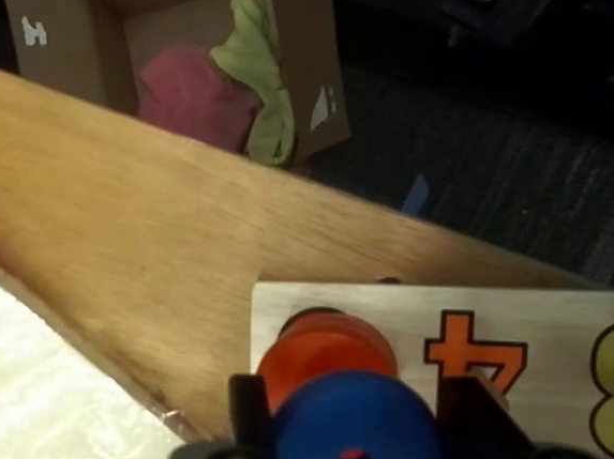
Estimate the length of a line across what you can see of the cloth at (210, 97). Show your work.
Physical span ≈ 17.2 cm
Edges: (139, 73), (255, 113)
Span in the image = √((255 - 139)² + (113 - 73)²) = 123 px
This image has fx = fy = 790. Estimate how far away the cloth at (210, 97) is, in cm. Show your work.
Depth = focal length × physical span / span in the image = 790 × 17.2 / 123 = 110.5 cm
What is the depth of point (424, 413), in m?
0.161
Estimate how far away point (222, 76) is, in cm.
105.0
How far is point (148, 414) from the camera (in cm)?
24.2
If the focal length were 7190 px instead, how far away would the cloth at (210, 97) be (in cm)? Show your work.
Depth = focal length × physical span / span in the image = 7190 × 17.2 / 123 = 1005.4 cm
